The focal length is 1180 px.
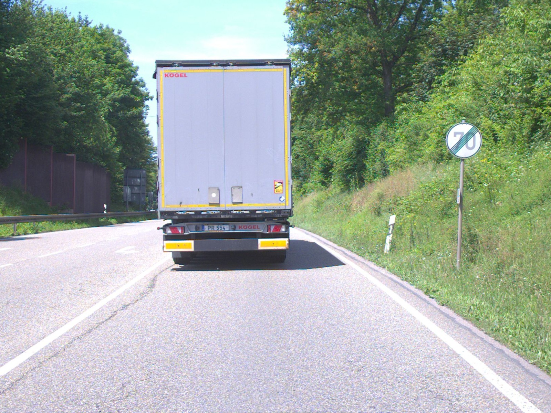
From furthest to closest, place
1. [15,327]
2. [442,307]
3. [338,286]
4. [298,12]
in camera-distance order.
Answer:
[298,12] → [338,286] → [442,307] → [15,327]

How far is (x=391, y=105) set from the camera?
2617 inches

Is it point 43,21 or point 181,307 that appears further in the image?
point 43,21

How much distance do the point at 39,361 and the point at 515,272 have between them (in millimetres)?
9107

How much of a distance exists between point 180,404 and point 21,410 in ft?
3.69

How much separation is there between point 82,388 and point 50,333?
3698 mm

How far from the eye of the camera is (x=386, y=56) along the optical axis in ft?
217

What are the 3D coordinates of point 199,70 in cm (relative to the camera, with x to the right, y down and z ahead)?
(-139, -249, 2172)

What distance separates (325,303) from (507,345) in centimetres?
477

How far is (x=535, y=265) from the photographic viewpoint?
17136mm

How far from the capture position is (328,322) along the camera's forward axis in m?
13.6

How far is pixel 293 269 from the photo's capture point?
22742 mm

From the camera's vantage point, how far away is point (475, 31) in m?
54.6

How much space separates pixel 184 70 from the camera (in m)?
21.7

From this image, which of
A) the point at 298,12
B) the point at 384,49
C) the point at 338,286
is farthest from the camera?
the point at 298,12

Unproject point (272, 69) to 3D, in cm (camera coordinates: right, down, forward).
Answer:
(-5, -251, 2169)

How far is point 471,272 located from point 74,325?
25.8ft

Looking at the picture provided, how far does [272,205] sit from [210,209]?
3.80ft

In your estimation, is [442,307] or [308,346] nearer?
[308,346]

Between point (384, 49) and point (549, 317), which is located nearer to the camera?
point (549, 317)

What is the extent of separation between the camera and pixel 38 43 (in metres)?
62.7

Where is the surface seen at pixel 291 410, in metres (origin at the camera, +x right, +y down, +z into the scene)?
(0.11, 1.41, 8.24)

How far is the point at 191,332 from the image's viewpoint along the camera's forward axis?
12822mm
